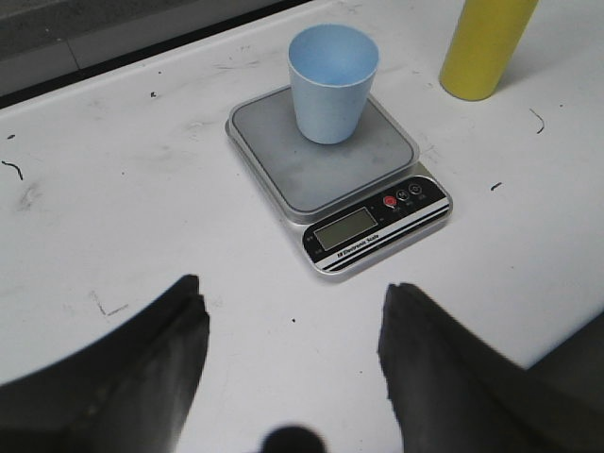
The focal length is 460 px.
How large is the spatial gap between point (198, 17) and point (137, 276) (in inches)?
12.74

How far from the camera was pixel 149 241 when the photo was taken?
0.413 meters

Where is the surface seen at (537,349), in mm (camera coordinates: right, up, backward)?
(185, -114, -368)

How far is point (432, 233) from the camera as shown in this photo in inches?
16.68

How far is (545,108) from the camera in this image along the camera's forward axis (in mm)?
517

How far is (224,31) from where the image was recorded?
57.7cm

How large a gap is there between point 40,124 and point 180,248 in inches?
8.64

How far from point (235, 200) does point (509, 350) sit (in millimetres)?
266

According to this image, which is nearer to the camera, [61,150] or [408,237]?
[408,237]

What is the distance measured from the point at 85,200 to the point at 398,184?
0.292m

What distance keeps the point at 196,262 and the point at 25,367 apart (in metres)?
0.147

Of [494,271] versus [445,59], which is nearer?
[494,271]

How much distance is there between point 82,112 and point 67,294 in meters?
0.209

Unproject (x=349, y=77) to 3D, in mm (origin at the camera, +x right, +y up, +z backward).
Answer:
(42, 115, -419)

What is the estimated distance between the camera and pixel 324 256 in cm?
38.6

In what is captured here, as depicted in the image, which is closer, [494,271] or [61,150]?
[494,271]

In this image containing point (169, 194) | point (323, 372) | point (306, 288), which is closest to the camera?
point (323, 372)

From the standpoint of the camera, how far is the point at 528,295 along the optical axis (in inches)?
15.48

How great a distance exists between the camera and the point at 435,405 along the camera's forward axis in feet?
0.294

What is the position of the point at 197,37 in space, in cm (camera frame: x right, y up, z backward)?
(-12.8, 20.5, -56.8)

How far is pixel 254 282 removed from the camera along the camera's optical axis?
0.394m

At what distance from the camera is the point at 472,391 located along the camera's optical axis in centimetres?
7.7

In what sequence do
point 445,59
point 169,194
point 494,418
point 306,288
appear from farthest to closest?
point 445,59 > point 169,194 > point 306,288 > point 494,418
